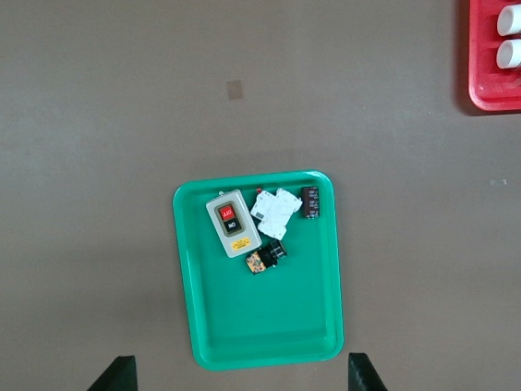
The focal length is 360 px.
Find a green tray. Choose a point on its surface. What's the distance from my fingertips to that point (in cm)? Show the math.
Where the fingertips would meet: at (244, 361), depth ~ 16.4 cm
Green tray: at (264, 334), depth ~ 65.0 cm
Ahead = object depth - fingertip depth = 65.0 - 16.4 = 48.6 cm
Right of the fingertips ~ 0.6 cm
Down from the fingertips ~ 13.4 cm
Straight-line distance = sqrt(ahead**2 + right**2 + down**2) = sqrt(48.6**2 + 0.6**2 + 13.4**2) = 50.4 cm
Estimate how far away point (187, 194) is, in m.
0.594
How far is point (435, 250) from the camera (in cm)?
63.2
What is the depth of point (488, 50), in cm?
58.3
